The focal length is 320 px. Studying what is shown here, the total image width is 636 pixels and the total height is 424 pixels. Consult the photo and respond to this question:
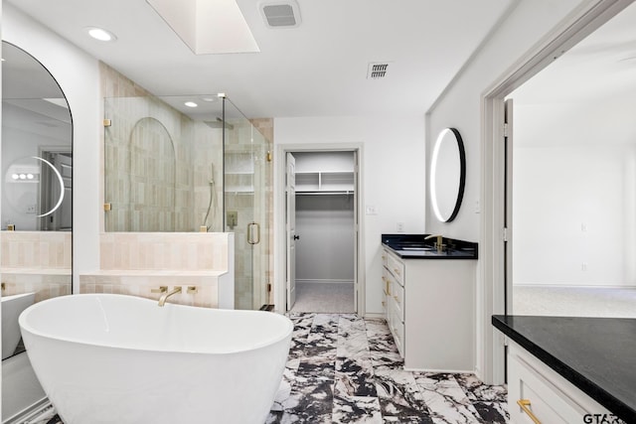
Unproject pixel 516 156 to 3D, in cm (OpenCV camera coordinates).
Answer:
(299, -84, 480)

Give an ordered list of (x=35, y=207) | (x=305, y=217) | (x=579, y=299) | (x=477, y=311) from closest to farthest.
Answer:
(x=35, y=207) → (x=477, y=311) → (x=579, y=299) → (x=305, y=217)

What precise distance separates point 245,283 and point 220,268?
0.72m

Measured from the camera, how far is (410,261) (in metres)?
2.50

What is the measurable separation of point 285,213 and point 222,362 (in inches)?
101

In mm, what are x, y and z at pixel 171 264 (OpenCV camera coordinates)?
(-1166, 419, 2533)

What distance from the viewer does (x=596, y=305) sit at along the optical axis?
136 inches

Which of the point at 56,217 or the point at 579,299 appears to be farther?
the point at 579,299

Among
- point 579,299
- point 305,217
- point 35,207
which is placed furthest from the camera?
point 305,217

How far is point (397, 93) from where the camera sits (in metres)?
3.17

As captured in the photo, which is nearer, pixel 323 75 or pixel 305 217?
pixel 323 75

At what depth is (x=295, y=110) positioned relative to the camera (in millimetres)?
3684

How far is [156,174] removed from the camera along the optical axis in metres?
2.83

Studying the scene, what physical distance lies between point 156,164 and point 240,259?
115cm

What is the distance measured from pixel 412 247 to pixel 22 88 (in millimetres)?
3323

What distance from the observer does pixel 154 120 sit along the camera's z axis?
2855mm

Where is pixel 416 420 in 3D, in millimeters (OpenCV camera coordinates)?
(591, 1248, 1903)

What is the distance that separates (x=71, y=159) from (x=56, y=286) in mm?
893

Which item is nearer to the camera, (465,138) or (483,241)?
(483,241)

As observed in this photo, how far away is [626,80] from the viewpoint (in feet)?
9.70

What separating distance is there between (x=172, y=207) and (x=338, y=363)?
1.95 meters

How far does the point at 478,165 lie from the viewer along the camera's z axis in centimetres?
243

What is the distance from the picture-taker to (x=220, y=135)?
277 centimetres
